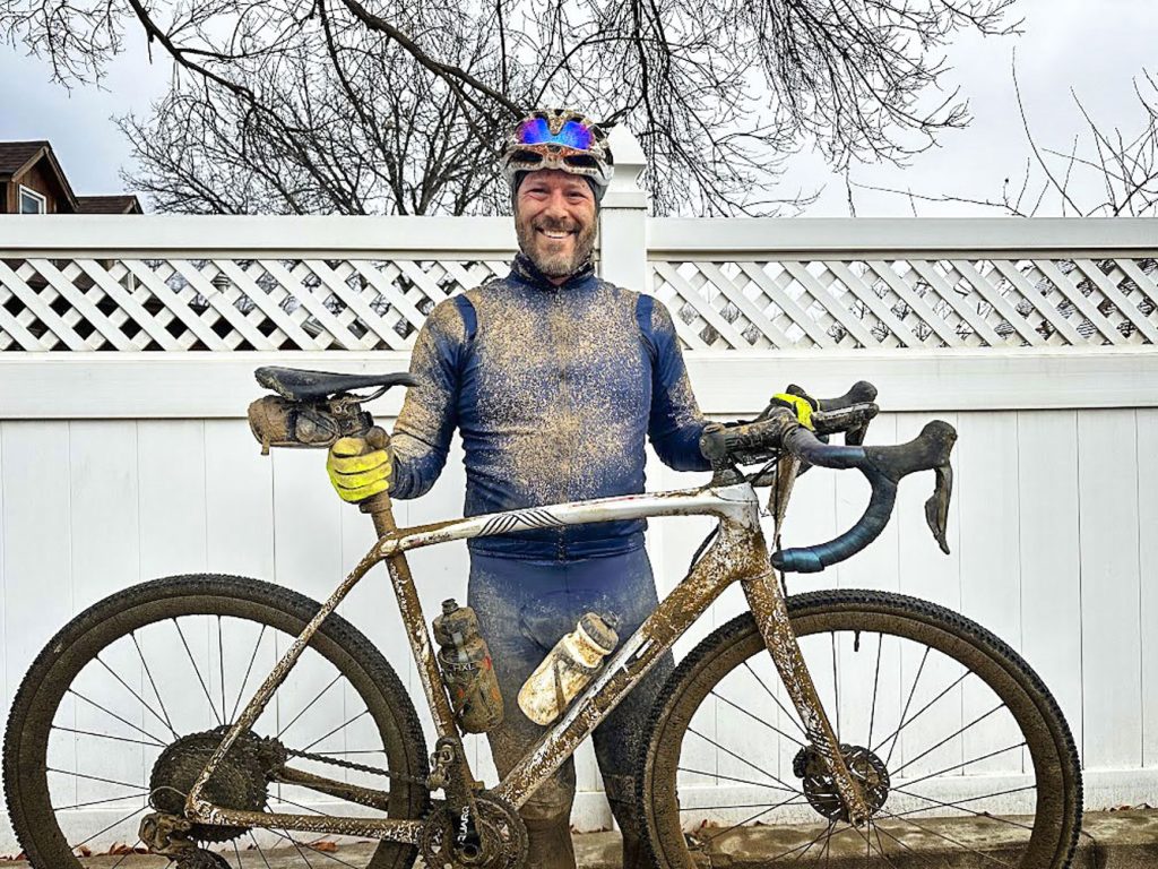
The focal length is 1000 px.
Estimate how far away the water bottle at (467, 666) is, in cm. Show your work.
Edge pixels: (447, 599), (485, 733)
True size ≈ 26.8 cm
Size in the image = √((485 − 447)² + (733 − 599)²) = 139 px
Distance = focal length × true size / size in the image = 1000 × 26.8 / 139 = 192.8 cm
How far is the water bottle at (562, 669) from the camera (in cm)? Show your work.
Edge pixels: (609, 623), (527, 718)
True size ≈ 23.9 cm
Size in the image = √((609 − 527)² + (718 − 623)²) = 125 px
Distance = focal length × true size / size in the image = 1000 × 23.9 / 125 = 191.2 cm
